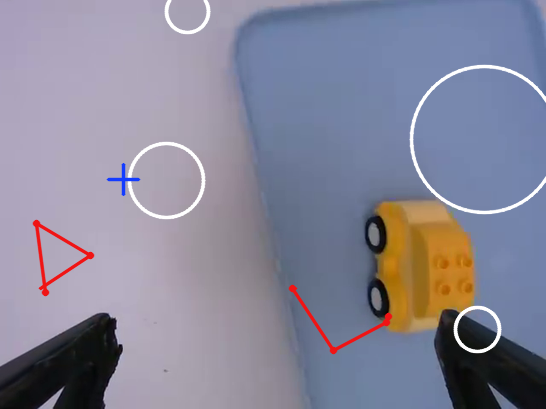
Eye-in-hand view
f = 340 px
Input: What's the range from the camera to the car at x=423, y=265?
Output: 21.4 centimetres
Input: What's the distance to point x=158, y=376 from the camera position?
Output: 23.7 centimetres
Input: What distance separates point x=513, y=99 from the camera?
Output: 28.9 centimetres
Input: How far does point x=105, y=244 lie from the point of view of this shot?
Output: 23.3 centimetres
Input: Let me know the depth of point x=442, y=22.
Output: 27.9 centimetres
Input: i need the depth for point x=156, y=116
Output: 24.1 centimetres
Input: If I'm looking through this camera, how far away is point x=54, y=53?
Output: 23.0 centimetres
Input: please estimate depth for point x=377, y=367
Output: 26.4 centimetres
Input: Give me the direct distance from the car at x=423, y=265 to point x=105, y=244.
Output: 21.5 centimetres
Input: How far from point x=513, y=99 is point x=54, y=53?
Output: 36.6 centimetres
